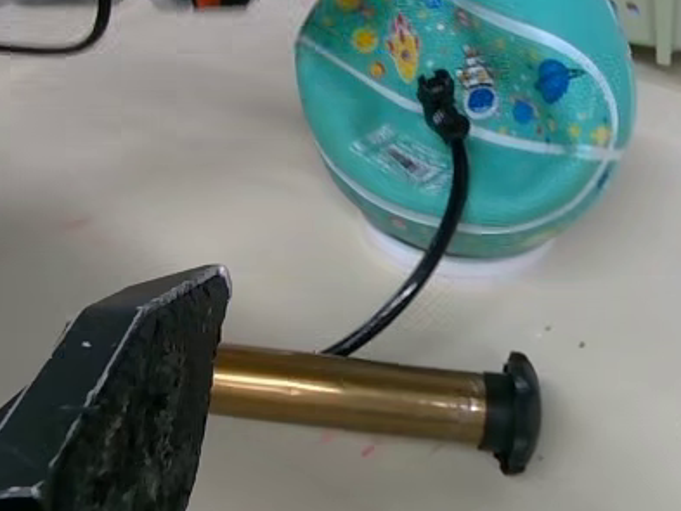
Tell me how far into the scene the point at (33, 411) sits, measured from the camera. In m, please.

approx. 0.065 metres

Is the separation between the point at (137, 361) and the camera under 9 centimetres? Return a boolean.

true

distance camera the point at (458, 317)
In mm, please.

approx. 323 millimetres

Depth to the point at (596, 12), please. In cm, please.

approx. 28.9 centimetres

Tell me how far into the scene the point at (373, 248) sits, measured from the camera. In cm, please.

approx. 36.9 centimetres

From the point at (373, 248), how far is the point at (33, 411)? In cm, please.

approx. 30.8 centimetres

